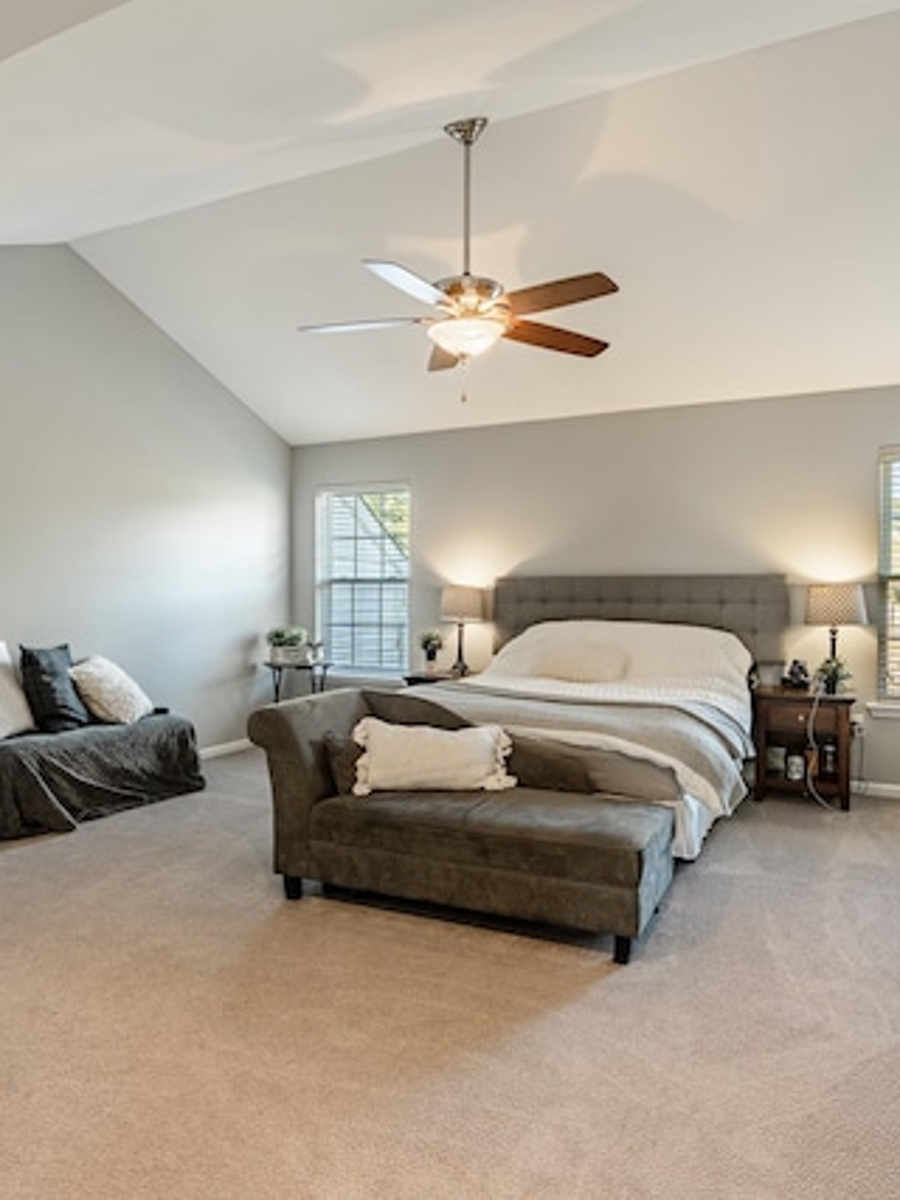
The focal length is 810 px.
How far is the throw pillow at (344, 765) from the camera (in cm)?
363.8
